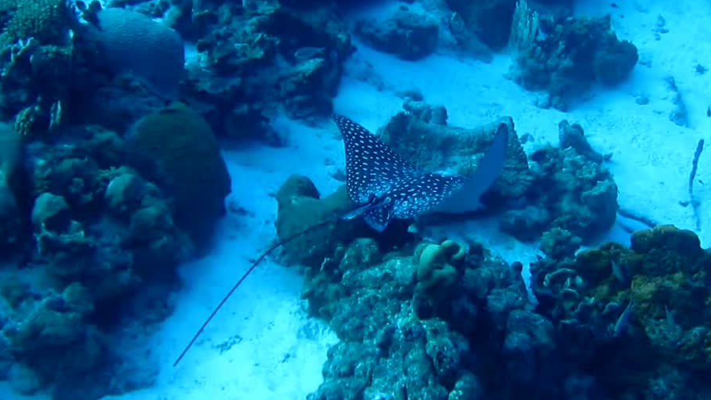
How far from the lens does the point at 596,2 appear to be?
43.6ft

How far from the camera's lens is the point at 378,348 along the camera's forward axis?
4.81m

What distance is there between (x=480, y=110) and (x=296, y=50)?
3.91m

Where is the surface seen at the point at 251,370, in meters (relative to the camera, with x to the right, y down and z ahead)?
(-1.06, 1.77, 5.47)

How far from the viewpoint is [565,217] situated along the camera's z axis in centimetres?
742

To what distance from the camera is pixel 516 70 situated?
38.0 ft

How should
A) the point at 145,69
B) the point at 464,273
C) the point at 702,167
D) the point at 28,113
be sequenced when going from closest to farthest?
the point at 464,273, the point at 28,113, the point at 145,69, the point at 702,167

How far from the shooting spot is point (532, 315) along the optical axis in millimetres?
4731

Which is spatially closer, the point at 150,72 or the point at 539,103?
the point at 150,72

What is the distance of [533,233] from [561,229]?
0.74 meters

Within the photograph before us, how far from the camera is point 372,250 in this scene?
19.2ft

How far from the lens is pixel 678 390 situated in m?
4.52

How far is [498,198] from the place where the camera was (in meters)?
7.52

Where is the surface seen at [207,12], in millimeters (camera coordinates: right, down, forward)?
(-2695, -3476, 9685)

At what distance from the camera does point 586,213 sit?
7.41 meters

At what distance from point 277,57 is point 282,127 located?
4.78 feet

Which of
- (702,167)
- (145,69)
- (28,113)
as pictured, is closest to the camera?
(28,113)

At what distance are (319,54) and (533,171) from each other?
450 cm

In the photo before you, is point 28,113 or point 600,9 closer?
point 28,113

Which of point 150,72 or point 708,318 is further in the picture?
point 150,72

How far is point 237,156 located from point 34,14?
3.09 metres

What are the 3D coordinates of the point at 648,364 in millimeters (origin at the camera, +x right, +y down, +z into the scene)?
(2925, 1636, 4766)

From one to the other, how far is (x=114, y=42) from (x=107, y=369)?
4.49m
